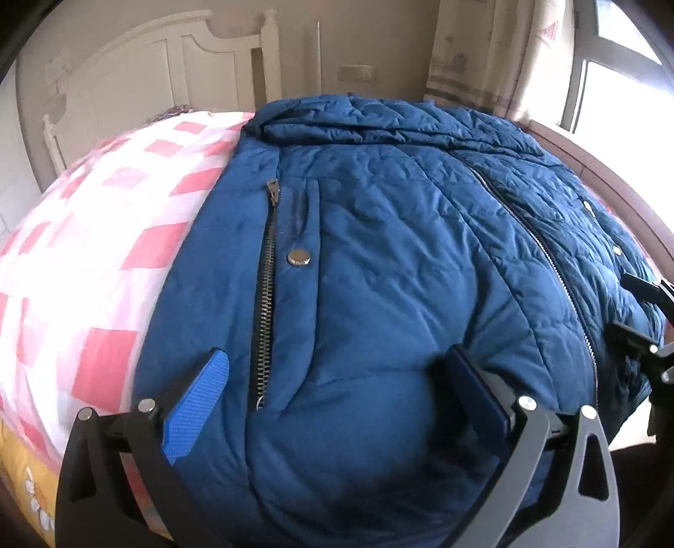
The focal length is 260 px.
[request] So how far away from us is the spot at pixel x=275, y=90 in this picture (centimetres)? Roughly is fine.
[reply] approx. 94 centimetres
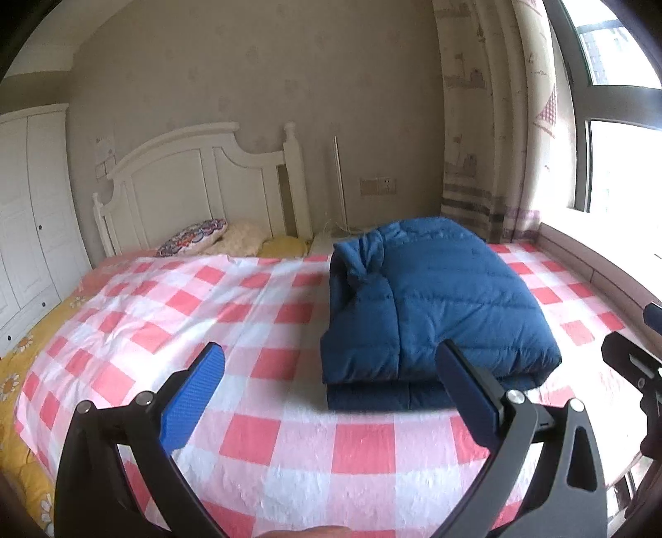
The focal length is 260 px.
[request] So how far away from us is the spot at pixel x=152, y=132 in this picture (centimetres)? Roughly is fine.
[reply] approx. 107 centimetres
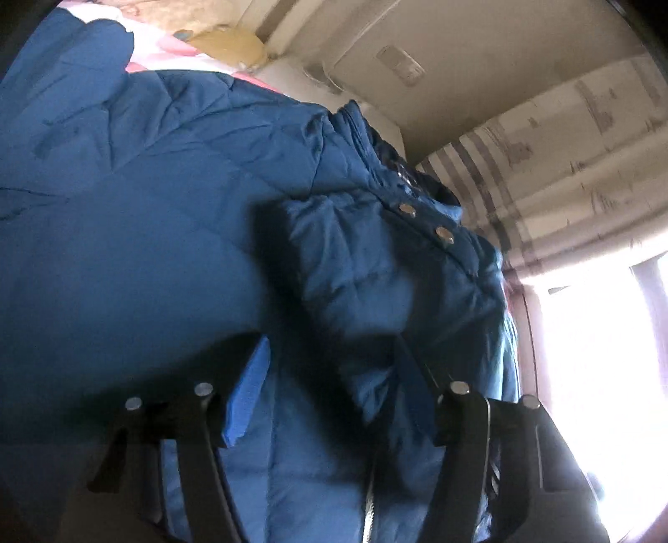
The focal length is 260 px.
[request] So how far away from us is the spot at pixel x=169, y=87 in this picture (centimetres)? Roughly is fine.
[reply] approx. 9 centimetres
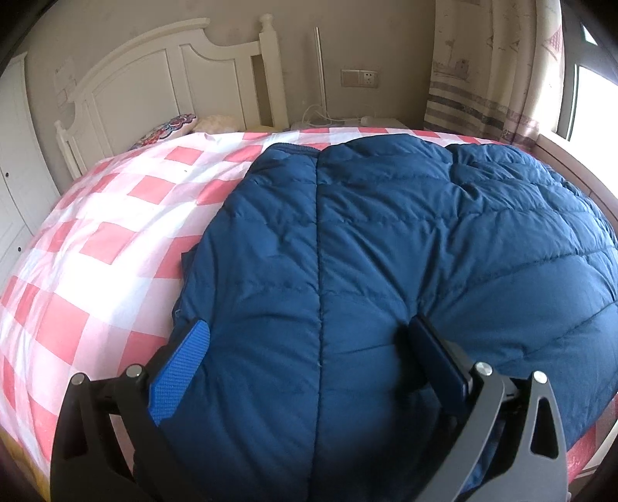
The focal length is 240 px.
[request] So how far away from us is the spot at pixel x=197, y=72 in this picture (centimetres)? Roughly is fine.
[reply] approx. 79 centimetres
